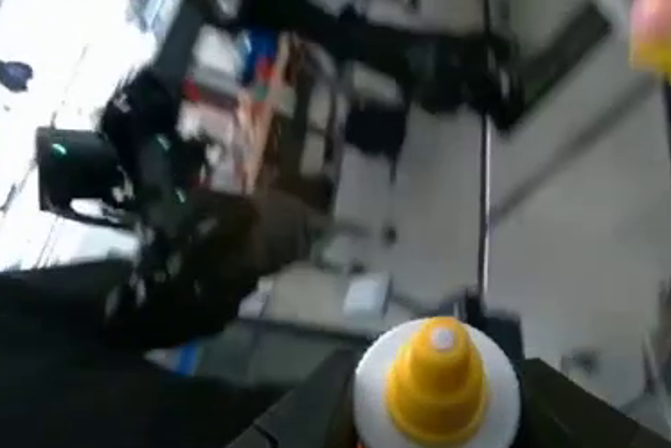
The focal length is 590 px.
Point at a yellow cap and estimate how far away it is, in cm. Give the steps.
Position in the image: (436, 394)
Opposite edges: (389, 383), (484, 383)
Apparent span = 484 − 389 = 95 px
True span ≈ 1.4 cm
Distance = focal length × true span / apparent span = 590 × 1.4 / 95 = 8.7 cm
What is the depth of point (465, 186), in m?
2.922
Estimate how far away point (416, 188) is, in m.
3.632
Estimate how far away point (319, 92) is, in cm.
419.6
